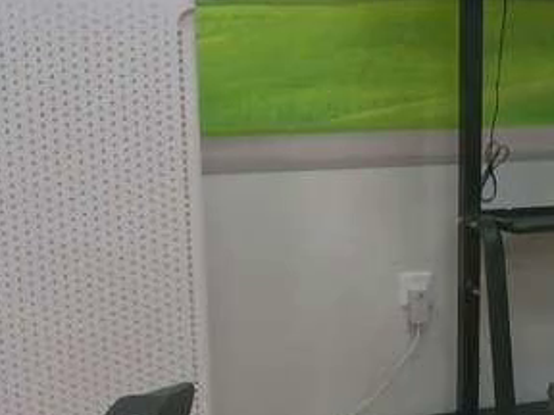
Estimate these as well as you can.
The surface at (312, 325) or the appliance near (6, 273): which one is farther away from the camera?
the surface at (312, 325)
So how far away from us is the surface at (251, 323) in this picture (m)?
1.77 metres
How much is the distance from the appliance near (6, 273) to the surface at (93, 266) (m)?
0.13 metres
